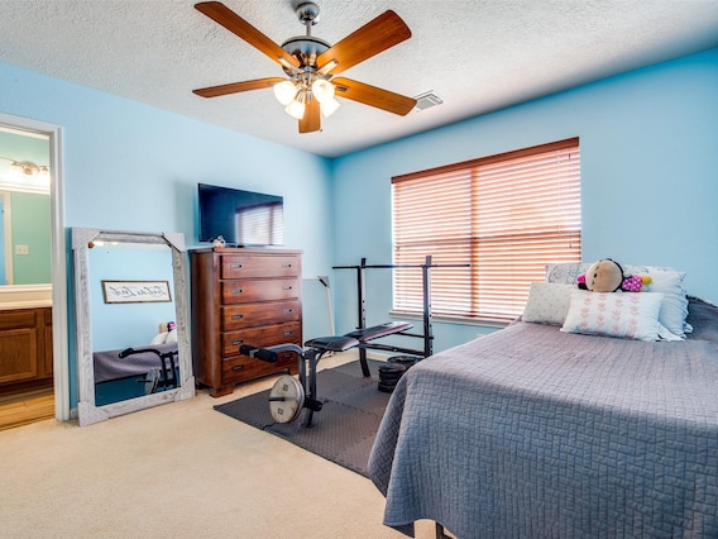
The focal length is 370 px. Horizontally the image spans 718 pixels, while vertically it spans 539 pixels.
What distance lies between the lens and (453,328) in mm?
3711

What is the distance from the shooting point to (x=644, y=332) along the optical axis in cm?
190

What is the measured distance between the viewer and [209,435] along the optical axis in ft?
7.96

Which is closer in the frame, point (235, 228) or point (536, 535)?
point (536, 535)

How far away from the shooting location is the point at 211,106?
10.5ft

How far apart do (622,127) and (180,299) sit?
148 inches

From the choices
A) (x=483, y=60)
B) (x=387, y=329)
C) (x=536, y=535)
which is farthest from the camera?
(x=387, y=329)

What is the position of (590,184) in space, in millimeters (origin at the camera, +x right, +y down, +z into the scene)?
(1814, -666, 2900)

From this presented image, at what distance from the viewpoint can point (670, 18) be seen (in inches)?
82.6

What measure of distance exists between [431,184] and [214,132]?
2217mm

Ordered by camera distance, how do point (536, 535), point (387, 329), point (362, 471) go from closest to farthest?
1. point (536, 535)
2. point (362, 471)
3. point (387, 329)

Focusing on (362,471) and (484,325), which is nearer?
(362,471)

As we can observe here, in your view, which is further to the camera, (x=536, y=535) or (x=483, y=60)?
(x=483, y=60)

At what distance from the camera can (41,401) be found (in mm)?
3113

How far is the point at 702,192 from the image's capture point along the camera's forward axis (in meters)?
2.46

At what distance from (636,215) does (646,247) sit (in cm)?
24

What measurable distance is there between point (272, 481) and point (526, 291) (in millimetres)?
2514

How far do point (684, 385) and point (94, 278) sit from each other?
3.46 metres

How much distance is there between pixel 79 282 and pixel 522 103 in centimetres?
379

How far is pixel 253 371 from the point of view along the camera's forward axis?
3.39 metres

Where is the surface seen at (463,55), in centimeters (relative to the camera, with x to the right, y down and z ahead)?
(68, -139, 242)

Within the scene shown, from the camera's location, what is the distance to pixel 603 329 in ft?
6.63

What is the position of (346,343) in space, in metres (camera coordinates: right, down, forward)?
(-0.08, 0.51, 2.60)
